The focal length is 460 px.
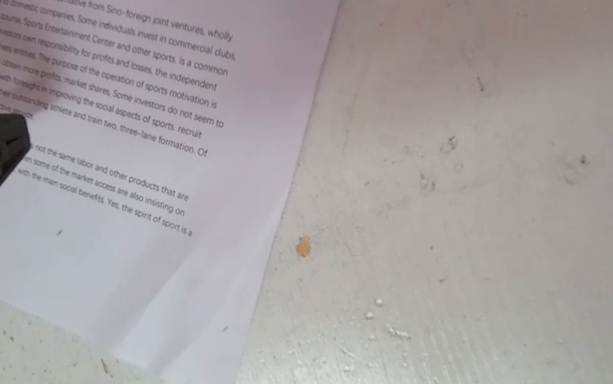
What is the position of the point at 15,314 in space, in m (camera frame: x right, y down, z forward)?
(-0.144, 0.057, 0.202)

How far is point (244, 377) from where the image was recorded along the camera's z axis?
7.81 inches

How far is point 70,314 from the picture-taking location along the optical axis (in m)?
0.200

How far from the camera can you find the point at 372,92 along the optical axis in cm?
18.0

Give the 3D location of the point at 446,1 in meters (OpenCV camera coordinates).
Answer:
(0.046, -0.063, 0.174)

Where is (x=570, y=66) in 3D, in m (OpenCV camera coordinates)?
(0.084, -0.039, 0.175)

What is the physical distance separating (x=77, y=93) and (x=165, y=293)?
0.093 m

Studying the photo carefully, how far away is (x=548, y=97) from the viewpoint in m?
0.177

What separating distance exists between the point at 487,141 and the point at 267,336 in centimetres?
10.9

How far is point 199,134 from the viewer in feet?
0.609

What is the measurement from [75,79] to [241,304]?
118 millimetres

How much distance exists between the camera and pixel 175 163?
7.39 inches

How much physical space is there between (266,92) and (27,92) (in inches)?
4.38

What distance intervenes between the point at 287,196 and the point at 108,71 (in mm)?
92

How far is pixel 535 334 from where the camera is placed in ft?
0.616

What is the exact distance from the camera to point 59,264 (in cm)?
19.7

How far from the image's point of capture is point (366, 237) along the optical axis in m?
0.187
